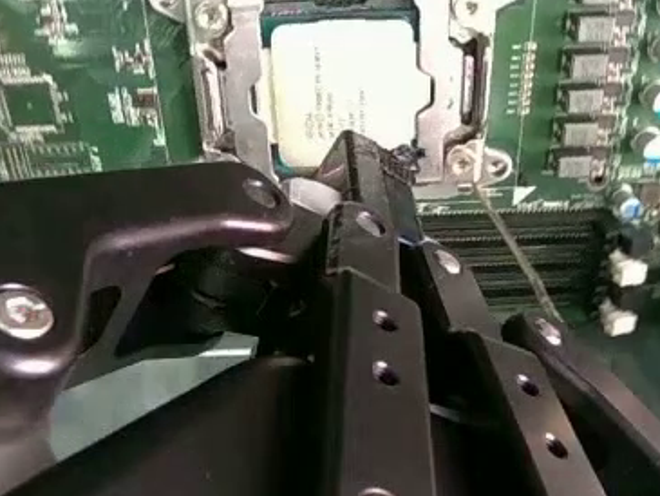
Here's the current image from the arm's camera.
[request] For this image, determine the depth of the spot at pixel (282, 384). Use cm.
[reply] 8.5
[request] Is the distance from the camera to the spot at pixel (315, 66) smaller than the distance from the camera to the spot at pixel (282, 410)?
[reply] no
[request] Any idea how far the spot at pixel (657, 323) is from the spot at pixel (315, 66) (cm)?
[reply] 15.4
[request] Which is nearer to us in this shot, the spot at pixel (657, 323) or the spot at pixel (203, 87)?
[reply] spot at pixel (203, 87)
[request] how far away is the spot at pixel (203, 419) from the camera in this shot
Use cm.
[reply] 7.5
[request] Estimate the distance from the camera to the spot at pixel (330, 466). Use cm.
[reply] 6.7
